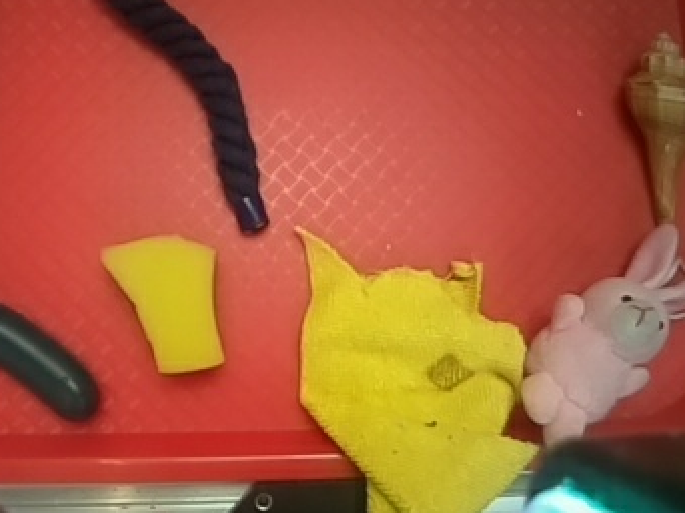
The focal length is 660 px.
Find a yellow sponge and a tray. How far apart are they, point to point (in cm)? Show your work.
Yellow sponge: pixel (167, 303), depth ≈ 25.6 cm
Tray: pixel (483, 57), depth ≈ 28.7 cm
Gap in the image plane ≈ 17.1 cm
Depth gap = 28.7 - 25.6 = 3.1 cm
Distance = √(gap in the image plane² + depth gap²) = √(17.1² + 3.1²) = 17.4 cm
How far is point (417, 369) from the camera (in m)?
0.26
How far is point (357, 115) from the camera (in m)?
0.28
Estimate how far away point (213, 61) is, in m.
0.27
